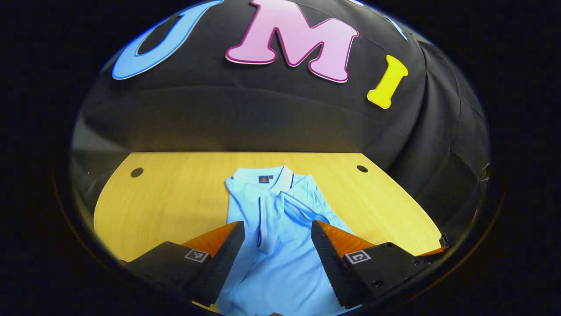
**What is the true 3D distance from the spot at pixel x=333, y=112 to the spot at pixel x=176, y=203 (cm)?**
Roughly 52.8 centimeters in a straight line.

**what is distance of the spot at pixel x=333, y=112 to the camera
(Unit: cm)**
42.5 centimeters.

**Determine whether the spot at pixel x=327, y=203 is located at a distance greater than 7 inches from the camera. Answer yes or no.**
Yes

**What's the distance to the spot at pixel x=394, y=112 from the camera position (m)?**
0.490 meters.

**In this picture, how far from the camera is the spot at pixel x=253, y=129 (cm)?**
That's 40.6 centimeters.

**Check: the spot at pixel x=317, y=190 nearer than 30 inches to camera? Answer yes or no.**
Yes

